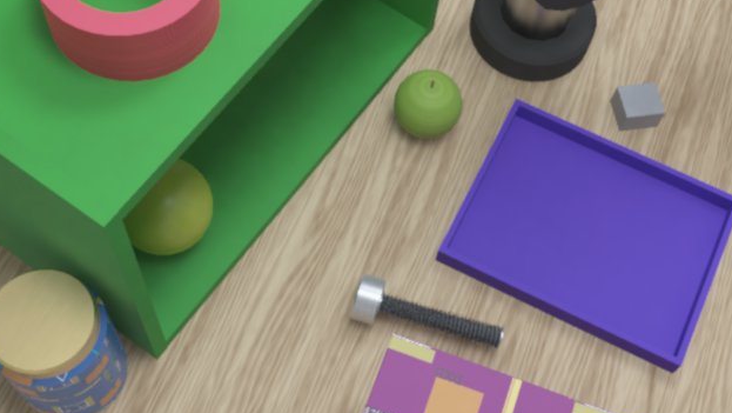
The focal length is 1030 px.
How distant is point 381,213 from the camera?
0.88 meters

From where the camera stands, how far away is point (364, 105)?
914 mm

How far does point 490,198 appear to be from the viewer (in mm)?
889

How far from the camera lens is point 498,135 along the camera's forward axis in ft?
2.94

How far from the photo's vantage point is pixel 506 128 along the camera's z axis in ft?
2.95

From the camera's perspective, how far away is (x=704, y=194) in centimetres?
89.4

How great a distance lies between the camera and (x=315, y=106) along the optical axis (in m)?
0.91

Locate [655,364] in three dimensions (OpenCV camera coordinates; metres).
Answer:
(0.234, 0.127, 0.832)

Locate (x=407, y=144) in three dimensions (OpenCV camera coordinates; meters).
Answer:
(0.036, -0.055, 0.911)

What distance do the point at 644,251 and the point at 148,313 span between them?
41.9cm

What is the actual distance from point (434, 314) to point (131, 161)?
0.30 m

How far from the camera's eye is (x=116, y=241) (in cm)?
61.5

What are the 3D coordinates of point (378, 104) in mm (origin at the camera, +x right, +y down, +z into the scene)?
(12, -92, 927)

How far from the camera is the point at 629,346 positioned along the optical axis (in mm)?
828
